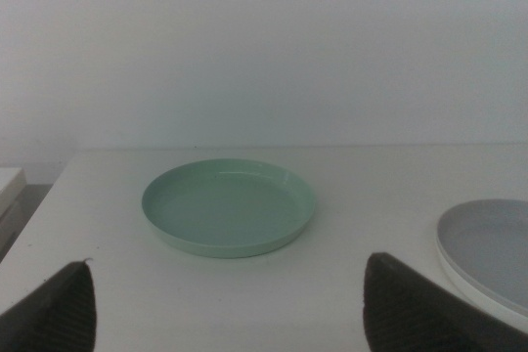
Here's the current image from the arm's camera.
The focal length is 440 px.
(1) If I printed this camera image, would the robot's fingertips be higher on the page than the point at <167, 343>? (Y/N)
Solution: Y
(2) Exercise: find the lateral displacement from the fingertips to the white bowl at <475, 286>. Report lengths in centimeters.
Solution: right by 19.5
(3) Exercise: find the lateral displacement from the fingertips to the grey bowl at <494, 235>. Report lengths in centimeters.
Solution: right by 26.4
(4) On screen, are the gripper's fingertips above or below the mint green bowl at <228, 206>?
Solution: below
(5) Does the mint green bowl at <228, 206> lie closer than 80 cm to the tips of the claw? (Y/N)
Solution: Y
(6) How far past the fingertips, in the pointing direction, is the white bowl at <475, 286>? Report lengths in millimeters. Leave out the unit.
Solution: 182
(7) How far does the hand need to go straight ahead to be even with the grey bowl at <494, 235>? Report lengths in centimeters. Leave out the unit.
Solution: 27.2
